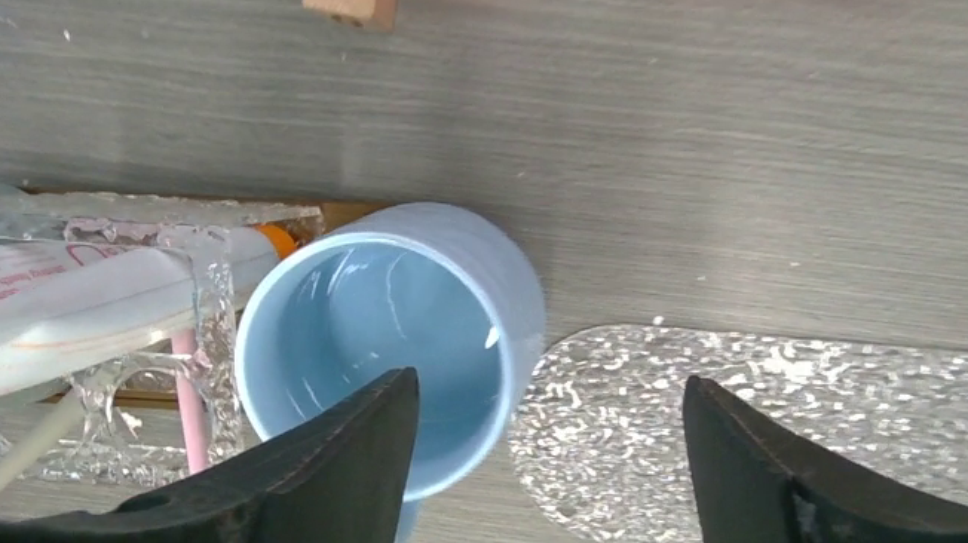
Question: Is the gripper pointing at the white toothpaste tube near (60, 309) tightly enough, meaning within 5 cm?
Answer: nope

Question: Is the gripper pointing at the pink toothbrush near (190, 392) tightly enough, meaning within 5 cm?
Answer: nope

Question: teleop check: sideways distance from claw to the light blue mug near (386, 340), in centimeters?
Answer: Probably 7.6 cm left.

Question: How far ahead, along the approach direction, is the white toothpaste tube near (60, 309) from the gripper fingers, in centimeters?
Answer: About 2.0 cm.

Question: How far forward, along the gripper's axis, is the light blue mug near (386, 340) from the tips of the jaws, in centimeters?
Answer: About 9.7 cm.

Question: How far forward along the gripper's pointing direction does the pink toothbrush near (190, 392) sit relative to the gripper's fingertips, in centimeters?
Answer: About 3.7 cm along the axis.

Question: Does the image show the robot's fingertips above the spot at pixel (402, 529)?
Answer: Yep.

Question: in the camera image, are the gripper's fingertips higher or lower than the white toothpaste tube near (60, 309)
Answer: The gripper's fingertips are lower in the camera image.

